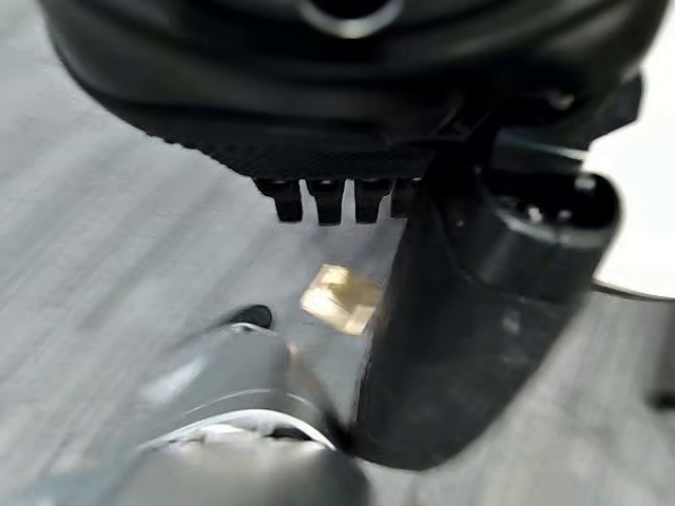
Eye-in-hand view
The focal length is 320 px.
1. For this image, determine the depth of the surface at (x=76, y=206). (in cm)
About 56.3 centimeters
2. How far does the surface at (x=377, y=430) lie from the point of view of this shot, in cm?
About 8.3 centimeters
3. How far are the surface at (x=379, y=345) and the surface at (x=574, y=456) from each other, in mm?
About 825 millimeters
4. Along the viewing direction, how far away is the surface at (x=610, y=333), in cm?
About 76.4 centimeters
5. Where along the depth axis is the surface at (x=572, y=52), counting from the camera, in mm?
About 42 millimeters
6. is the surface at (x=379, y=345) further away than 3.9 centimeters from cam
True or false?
True
